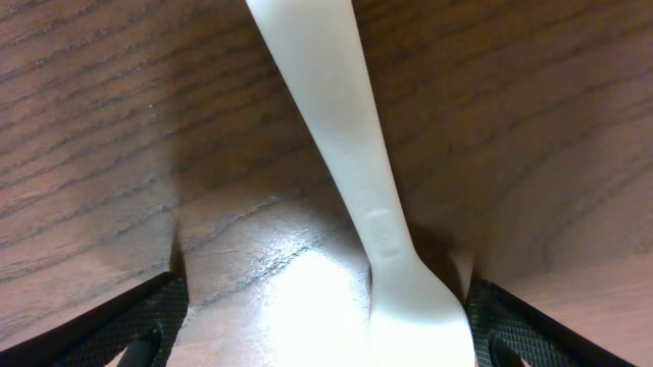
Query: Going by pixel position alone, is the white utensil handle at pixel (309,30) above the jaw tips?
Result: yes
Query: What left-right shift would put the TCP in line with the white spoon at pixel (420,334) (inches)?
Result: 1.1 inches to the right
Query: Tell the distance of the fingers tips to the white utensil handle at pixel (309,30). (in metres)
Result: 0.072 metres
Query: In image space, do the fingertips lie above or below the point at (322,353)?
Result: above
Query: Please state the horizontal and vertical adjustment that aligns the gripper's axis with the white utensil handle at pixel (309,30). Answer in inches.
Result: 0.1 inches to the left, then 2.8 inches up
